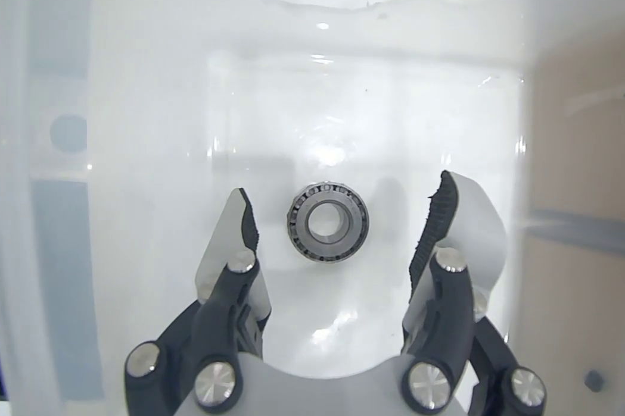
The true width of the dark grey bearing at (340, 241) is 3.8 cm.
